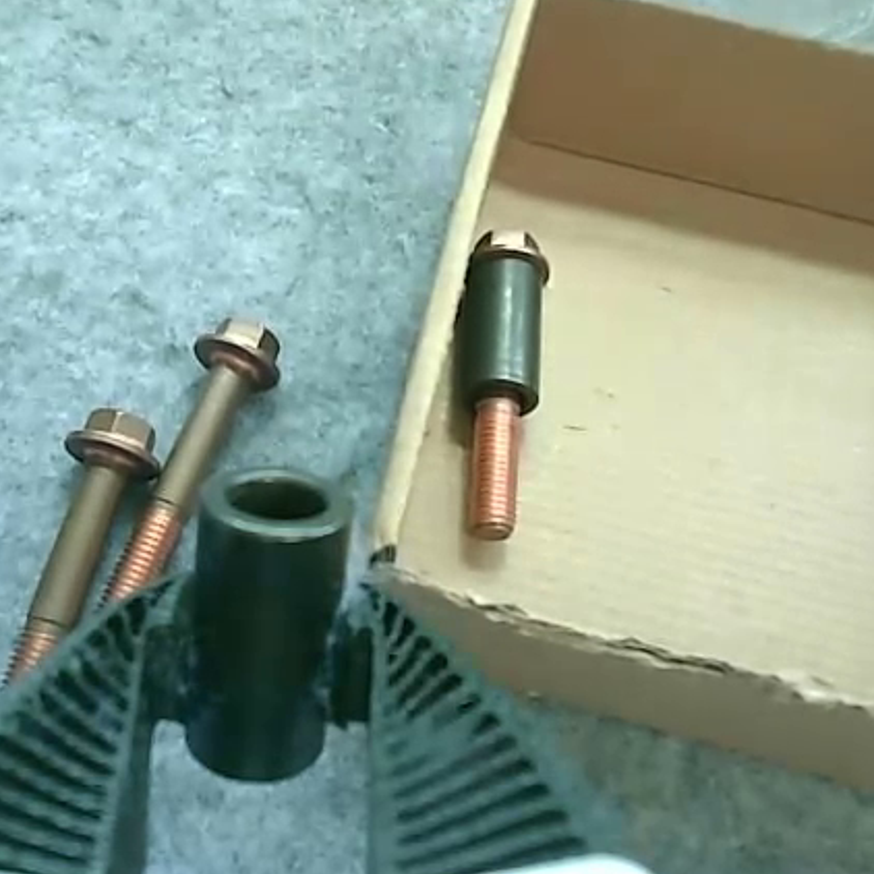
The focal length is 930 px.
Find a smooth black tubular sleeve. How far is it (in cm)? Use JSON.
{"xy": [241, 587], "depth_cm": 10.4}
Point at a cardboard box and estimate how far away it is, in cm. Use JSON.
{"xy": [725, 570], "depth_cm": 20.3}
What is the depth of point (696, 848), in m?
0.178
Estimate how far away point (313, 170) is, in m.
0.253
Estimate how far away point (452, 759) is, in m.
0.089
